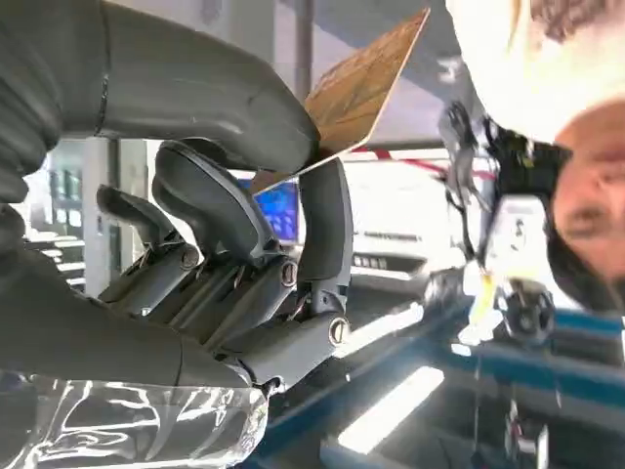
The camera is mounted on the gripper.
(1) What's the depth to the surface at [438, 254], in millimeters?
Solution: 7214 mm
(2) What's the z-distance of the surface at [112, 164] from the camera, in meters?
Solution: 3.658 m
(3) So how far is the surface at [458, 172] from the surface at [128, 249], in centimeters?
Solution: 279.0 cm
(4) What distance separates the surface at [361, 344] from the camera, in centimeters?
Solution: 439.8 cm
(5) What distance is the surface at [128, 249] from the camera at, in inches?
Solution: 140.6 in
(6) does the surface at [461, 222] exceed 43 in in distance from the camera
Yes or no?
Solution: yes
